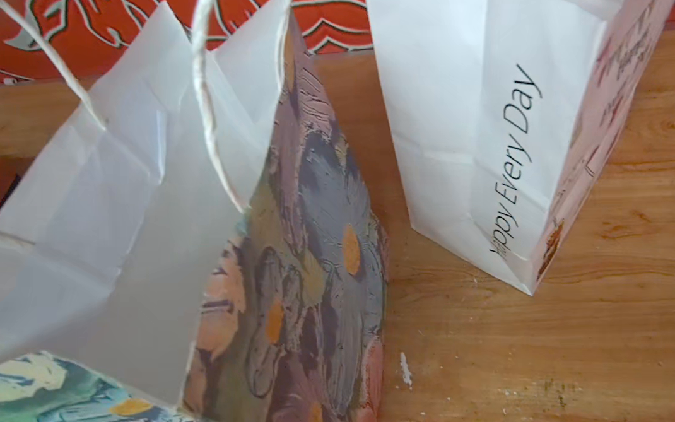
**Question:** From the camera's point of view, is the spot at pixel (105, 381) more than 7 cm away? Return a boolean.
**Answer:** True

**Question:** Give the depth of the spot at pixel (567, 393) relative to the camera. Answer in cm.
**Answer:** Approx. 32.5 cm

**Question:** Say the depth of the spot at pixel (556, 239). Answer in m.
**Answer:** Approx. 0.361 m

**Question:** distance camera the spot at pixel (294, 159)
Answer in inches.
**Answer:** Approx. 9.3 in

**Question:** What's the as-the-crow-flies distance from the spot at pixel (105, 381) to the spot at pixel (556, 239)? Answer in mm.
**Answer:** Approx. 347 mm

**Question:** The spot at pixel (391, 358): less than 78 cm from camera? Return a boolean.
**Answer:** True

